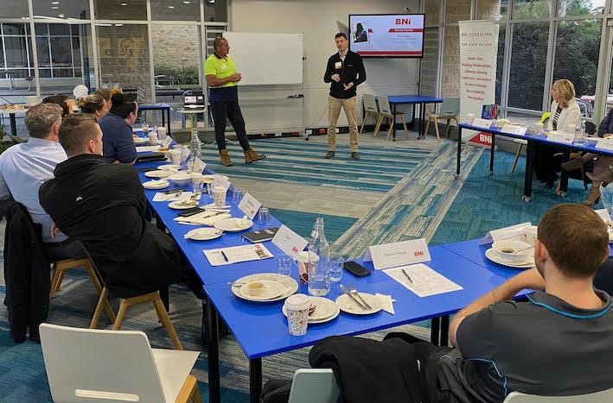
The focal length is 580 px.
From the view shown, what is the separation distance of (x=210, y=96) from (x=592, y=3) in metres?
5.28

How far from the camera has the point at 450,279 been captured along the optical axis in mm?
2365

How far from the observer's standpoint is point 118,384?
1730 mm

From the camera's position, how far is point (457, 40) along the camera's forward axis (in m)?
10.6

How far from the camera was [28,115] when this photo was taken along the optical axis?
3383 mm

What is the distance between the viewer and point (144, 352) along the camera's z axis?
65.2 inches

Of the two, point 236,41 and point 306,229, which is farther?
point 236,41

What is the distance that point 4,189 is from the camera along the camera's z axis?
3312 millimetres

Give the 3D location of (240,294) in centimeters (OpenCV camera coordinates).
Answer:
(-24, 34, 214)

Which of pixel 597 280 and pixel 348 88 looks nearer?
pixel 597 280

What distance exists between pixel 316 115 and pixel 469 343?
940 cm

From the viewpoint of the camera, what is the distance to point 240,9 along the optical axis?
9.76 meters

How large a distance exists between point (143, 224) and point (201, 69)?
7483 mm

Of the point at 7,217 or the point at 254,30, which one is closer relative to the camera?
the point at 7,217

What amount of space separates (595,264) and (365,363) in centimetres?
64

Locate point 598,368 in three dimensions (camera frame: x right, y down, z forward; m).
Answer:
(0.68, 0.39, 1.37)

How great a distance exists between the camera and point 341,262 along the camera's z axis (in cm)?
234

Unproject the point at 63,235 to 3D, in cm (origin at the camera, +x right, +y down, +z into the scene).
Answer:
(-138, 19, 332)

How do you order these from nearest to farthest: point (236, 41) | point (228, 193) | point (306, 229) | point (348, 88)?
point (228, 193) < point (306, 229) < point (348, 88) < point (236, 41)

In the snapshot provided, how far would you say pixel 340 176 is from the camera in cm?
728

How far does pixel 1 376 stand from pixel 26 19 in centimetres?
735

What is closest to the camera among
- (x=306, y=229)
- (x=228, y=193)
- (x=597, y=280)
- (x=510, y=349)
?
(x=510, y=349)

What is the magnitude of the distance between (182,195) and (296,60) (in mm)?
6847
